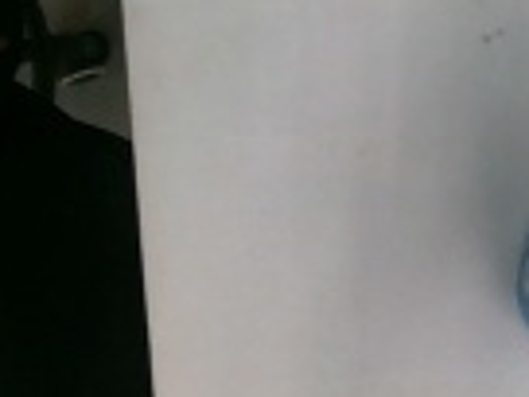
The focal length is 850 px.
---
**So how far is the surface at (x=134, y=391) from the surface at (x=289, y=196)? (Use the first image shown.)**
17.3 centimetres.

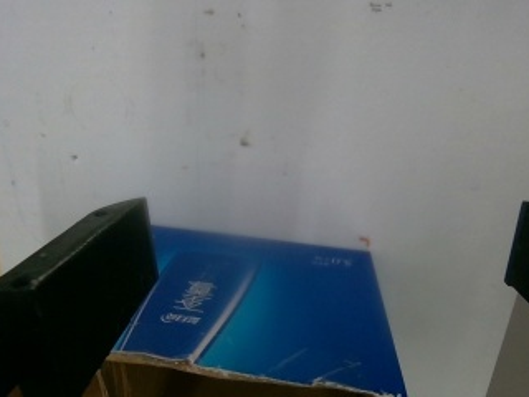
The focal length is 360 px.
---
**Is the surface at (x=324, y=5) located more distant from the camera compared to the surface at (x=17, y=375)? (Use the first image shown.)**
No.

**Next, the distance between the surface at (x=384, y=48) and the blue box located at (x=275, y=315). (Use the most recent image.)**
20.6 centimetres.

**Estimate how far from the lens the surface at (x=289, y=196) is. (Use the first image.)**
29.3 centimetres.

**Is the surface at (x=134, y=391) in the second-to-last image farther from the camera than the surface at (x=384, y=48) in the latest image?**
Yes.

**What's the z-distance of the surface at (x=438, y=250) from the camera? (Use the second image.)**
30.1 centimetres.

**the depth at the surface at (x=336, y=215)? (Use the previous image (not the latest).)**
29.3 centimetres.

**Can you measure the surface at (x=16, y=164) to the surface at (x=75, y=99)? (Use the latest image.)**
8.8 centimetres.

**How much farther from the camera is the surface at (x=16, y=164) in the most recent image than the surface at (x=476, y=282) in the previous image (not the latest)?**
4.6 centimetres.

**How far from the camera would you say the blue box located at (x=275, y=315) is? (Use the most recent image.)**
21.6 centimetres.

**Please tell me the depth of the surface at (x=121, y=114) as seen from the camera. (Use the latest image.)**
30.9 centimetres.

